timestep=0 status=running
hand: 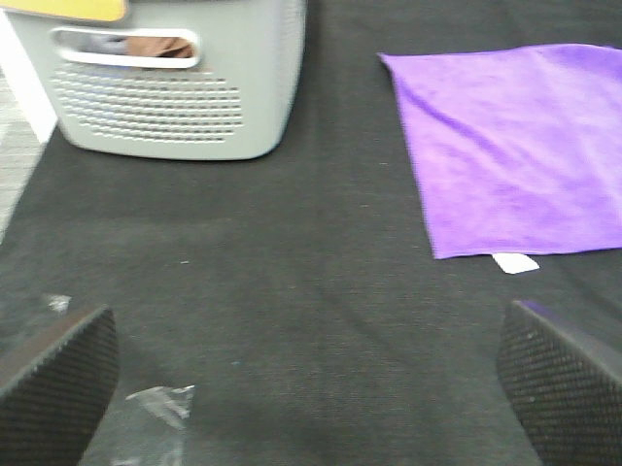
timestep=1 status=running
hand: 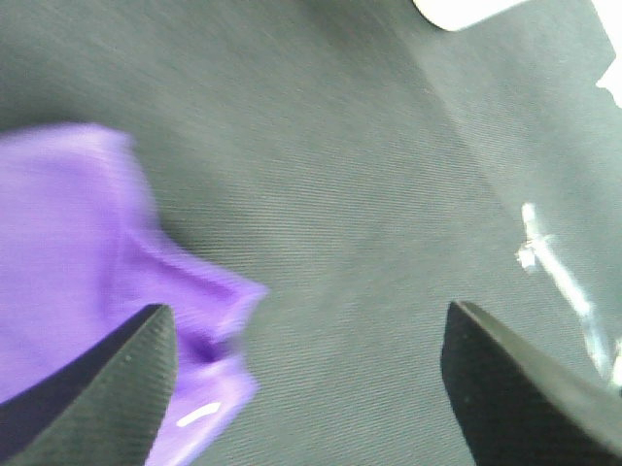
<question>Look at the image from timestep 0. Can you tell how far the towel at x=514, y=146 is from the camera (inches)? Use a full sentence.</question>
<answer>From the lens, the towel at x=514, y=146 is about 20.7 inches away.</answer>
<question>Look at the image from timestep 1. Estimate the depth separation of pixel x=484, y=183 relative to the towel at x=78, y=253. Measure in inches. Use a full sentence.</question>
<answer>The offset in depth of pixel x=484, y=183 relative to the towel at x=78, y=253 is 5.3 inches.</answer>
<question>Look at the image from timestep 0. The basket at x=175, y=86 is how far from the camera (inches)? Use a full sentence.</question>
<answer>The camera depth at the basket at x=175, y=86 is 16.6 inches.</answer>
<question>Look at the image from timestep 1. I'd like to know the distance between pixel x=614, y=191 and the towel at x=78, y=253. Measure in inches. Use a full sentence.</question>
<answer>From pixel x=614, y=191 to the towel at x=78, y=253 it is 17.1 inches.</answer>
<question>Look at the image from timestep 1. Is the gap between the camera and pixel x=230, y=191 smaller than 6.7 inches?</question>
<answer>No.</answer>
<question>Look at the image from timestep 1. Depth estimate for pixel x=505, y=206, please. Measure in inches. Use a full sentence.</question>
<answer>Pixel x=505, y=206 has a depth from the camera of 14.6 inches.</answer>
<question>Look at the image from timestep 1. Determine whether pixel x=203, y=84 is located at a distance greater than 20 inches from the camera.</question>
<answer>No.</answer>
